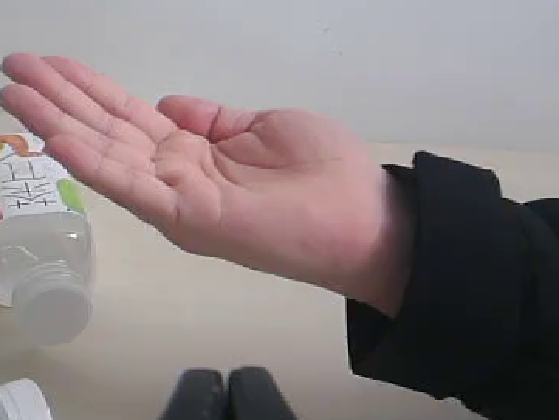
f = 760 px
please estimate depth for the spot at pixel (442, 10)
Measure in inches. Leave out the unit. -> 25.4
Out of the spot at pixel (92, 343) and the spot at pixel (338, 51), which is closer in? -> spot at pixel (92, 343)
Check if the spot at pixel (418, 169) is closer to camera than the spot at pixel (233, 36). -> yes
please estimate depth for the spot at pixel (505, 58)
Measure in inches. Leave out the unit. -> 26.5
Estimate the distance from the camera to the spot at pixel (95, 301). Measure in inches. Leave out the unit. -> 17.8
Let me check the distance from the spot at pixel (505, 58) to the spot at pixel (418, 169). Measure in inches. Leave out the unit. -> 17.0
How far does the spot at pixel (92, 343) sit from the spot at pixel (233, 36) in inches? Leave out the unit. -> 12.9
